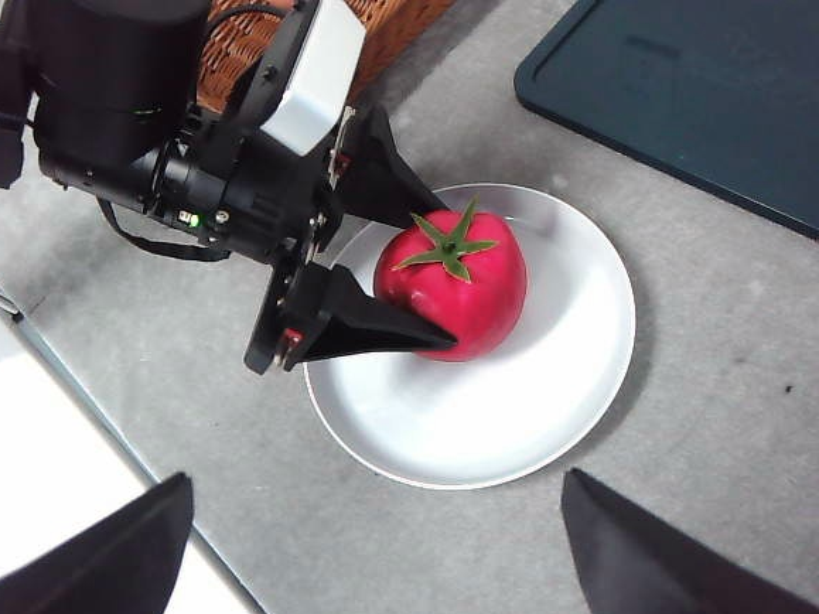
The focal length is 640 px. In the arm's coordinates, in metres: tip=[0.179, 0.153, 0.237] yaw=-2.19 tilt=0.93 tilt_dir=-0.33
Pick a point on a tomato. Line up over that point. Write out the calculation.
Tomato: pixel (454, 283)
Going straight down, the gripper lands at: (540, 612)
Offset right in the image ≈ -0.012 m
Offset up in the image ≈ 0.136 m
Image right, in the arm's axes = (cos(yaw), sin(yaw)) = (cos(-2.19), sin(-2.19)) = (-0.580, -0.814)
Image up, in the arm's axes = (-sin(yaw), cos(yaw)) = (0.814, -0.580)
Move = offset right × image right + offset up × image up = -0.012 × (-0.580, -0.814) + 0.136 × (0.814, -0.580) = (0.118, -0.069) m
Target = tip + move = (0.179, 0.153) + (0.118, -0.069) = (0.297, 0.084) m
Distance to move = √(0.118² + (-0.069)²) = 0.137 m
Lined up before the move (within 0.02 m)? 0.137 ≥ 0.02, so no
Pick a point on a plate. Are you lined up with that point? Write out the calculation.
Plate: pixel (536, 398)
Going straight down, the gripper lands at: (540, 612)
Offset right in the image ≈ 0.012 m
Offset up in the image ≈ 0.102 m
Image right, in the arm's axes = (cos(yaw), sin(yaw)) = (cos(-2.19), sin(-2.19)) = (-0.580, -0.814)
Image up, in the arm's axes = (-sin(yaw), cos(yaw)) = (0.814, -0.580)
Move = offset right × image right + offset up × image up = 0.012 × (-0.580, -0.814) + 0.102 × (0.814, -0.580) = (0.076, -0.069) m
Target = tip + move = (0.179, 0.153) + (0.076, -0.069) = (0.255, 0.084) m
Distance to move = √(0.076² + (-0.069)²) = 0.103 m
Lined up (within 0.02 m)? 0.103 ≥ 0.02, so no
